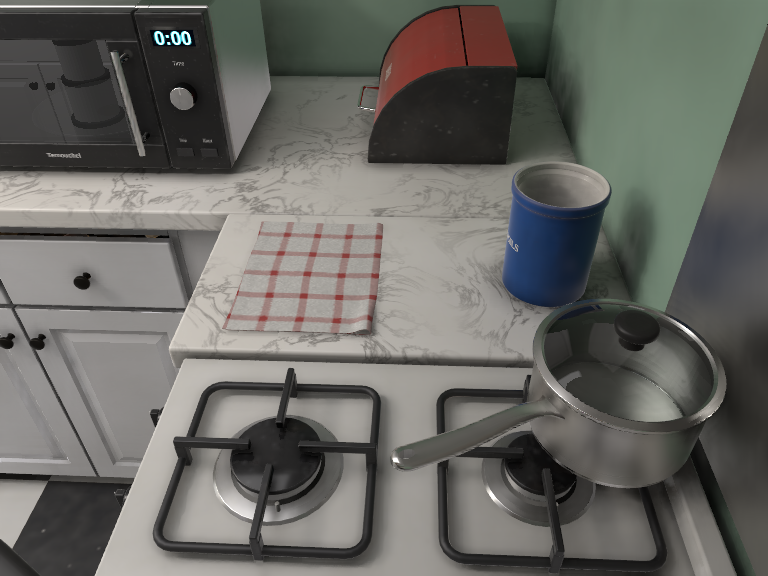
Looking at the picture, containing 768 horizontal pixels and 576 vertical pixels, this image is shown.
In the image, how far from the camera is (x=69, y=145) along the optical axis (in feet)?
3.75

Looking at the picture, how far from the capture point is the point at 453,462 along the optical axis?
0.69m

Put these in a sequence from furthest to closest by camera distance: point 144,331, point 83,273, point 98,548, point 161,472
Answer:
point 98,548
point 144,331
point 83,273
point 161,472

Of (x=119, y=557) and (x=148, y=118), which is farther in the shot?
(x=148, y=118)

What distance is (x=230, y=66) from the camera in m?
1.13

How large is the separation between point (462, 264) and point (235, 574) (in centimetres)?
53.3

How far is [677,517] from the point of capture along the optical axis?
2.055 feet

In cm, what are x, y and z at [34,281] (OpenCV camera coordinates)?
(-67.5, -1.3, 121.5)

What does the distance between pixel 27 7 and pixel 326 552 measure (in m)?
0.98

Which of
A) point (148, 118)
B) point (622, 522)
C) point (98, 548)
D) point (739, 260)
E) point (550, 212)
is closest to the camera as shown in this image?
point (739, 260)

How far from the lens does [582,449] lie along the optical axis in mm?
596

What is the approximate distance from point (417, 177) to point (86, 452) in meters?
1.09

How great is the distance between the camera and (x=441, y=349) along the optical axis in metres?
0.81

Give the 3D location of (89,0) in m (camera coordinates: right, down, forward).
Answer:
(-0.486, -0.474, 1.039)

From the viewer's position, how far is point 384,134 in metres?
1.16

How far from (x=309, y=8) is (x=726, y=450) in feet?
4.17

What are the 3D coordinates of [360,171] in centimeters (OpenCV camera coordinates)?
(-4.4, -21.7, 117.3)

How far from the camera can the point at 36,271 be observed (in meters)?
1.20

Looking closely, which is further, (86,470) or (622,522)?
(86,470)

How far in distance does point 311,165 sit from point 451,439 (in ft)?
2.51

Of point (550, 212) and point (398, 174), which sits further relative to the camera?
point (398, 174)

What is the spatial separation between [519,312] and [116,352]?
0.89 meters

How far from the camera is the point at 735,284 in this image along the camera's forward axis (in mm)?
590
